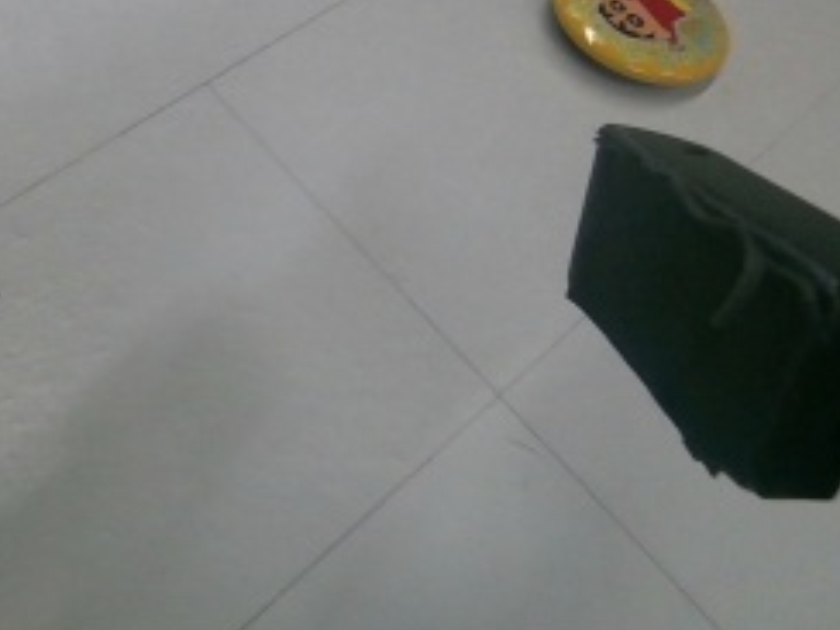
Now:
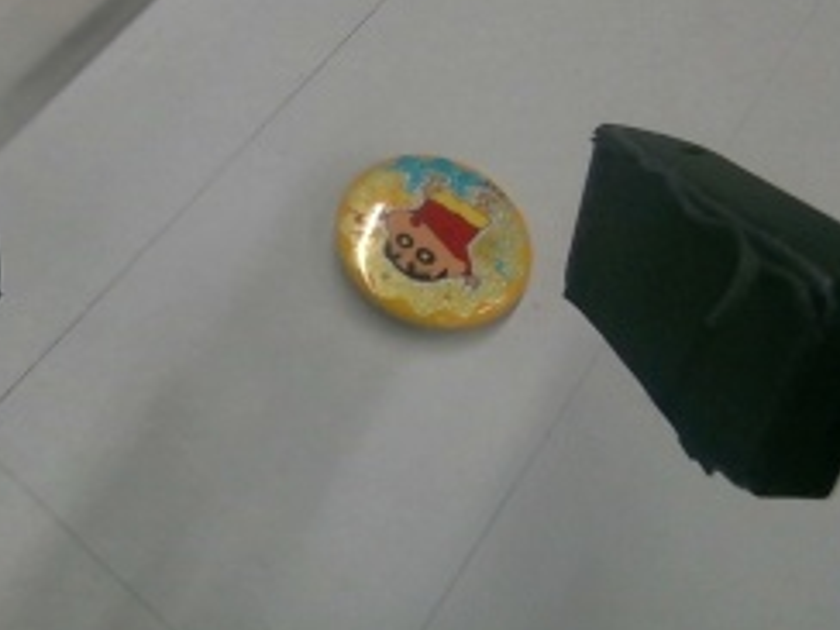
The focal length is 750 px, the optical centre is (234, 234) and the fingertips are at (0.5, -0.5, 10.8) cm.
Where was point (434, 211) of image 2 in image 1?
out of view
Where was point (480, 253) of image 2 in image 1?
[684, 29]
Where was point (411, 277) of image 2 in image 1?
[622, 32]
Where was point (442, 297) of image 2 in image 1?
[647, 52]
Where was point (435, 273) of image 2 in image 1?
[643, 34]
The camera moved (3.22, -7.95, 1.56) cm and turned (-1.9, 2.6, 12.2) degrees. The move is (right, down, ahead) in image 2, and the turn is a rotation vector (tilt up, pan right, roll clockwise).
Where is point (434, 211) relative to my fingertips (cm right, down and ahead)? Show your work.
In image 1: out of view, so can't triangulate
Estimated depth ~ 16.8 cm
Right of the camera = (x - centre x) * depth / focal length = (434 - 234) * 16.8 / 750 = 4.5 cm
Down from the camera = (y - centre y) * depth / focal length = (211 - 234) * 16.8 / 750 = -0.5 cm
From the fingertips = (right, down, depth) - fingertips = (4.5, -0.5, 16.8) - (0.5, -0.5, 10.8) = (4.0, 0.0, 6.0) cm
Between the fingers? no
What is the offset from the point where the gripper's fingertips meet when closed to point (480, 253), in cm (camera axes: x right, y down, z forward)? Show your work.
In image 1: (684, 29)
Lens distortion: small
With the camera's turn undone = (684, 29) rotated by (1.9, -2.6, -12.2) degrees = (589, -79)
Parallax in y = -79 - 253 = -332 px
Pixels from centre = -79 - 234 = -313 px
Depth = (focal length * move down - pixels from centre * move ahead) / parallax = (750 * (-7.95) - (-313) * 1.56) / (-332) = (-5962.5 - (-488.28)) / (-332) = -5474.22 / (-332) = 16.5 cm
Right of the camera = (x - centre x) * depth / focal length = (480 - 234) * 16.5 / 750 = 5.4 cm
Down from the camera = (y - centre y) * depth / focal length = (253 - 234) * 16.5 / 750 = 0.4 cm
From the fingertips = (right, down, depth) - fingertips = (5.4, 0.4, 16.5) - (0.5, -0.5, 10.8) = (4.9, 0.9, 5.7) cm
Between the fingers? no
